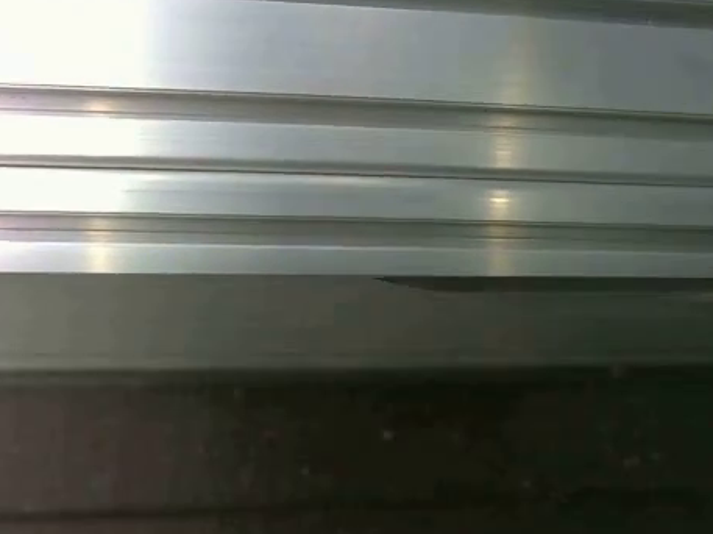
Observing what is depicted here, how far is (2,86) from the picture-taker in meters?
0.200

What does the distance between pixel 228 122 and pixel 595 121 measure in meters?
0.137

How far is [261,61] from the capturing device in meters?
0.214

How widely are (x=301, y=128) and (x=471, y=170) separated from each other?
0.217 ft

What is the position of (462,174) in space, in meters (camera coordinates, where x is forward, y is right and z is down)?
(0.237, 0.040, -0.035)

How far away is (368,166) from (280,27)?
2.25 inches

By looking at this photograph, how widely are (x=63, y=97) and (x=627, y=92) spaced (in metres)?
0.203

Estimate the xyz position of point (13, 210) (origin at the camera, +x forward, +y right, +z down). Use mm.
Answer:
(210, -120, -20)

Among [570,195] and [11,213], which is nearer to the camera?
[11,213]

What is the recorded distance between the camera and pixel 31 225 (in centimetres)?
21.6

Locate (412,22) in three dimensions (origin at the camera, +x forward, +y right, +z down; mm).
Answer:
(223, 20, -86)

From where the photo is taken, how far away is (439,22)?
0.224 meters

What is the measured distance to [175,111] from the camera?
213mm

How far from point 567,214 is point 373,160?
80mm

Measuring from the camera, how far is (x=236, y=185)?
225 mm

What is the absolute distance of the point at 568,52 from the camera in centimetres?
23.3

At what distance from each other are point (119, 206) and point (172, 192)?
0.76 inches

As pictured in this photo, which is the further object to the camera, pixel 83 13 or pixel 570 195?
pixel 570 195

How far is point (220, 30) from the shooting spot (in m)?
0.211

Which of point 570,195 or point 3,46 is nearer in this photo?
point 3,46

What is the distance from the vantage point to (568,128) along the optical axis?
0.786ft
